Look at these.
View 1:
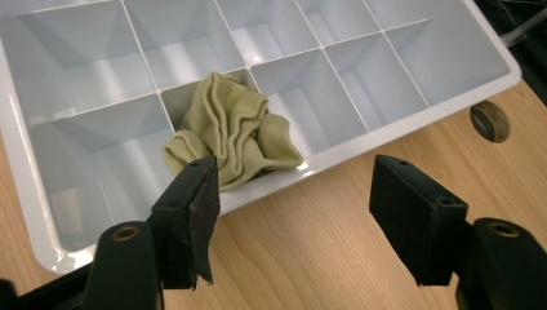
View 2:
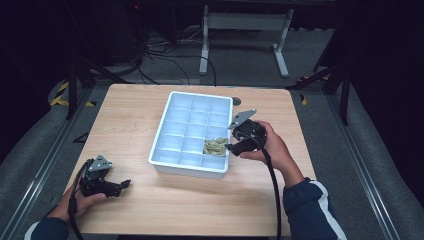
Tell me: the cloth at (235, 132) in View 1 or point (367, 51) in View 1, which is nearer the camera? cloth at (235, 132) in View 1
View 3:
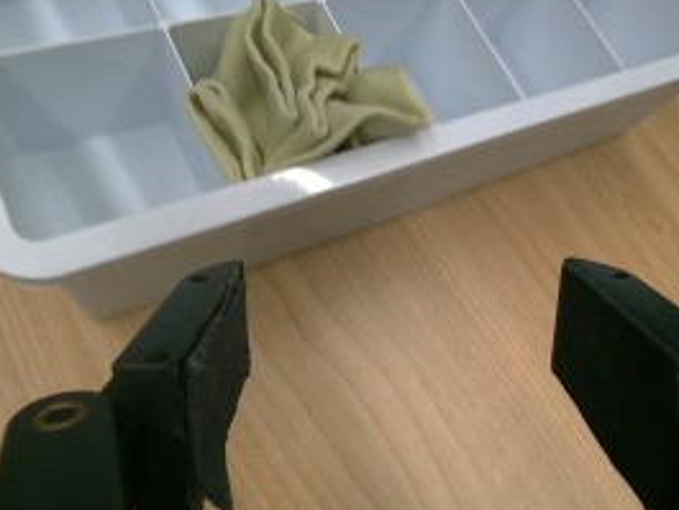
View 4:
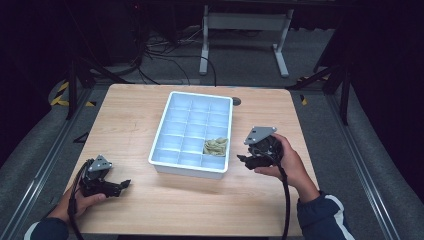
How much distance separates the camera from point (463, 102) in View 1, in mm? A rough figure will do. 183
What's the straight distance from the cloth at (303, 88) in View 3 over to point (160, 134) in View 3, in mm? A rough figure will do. 89
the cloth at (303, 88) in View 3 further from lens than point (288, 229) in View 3 No
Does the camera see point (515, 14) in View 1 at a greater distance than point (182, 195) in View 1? Yes
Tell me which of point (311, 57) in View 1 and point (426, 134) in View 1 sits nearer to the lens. point (311, 57) in View 1
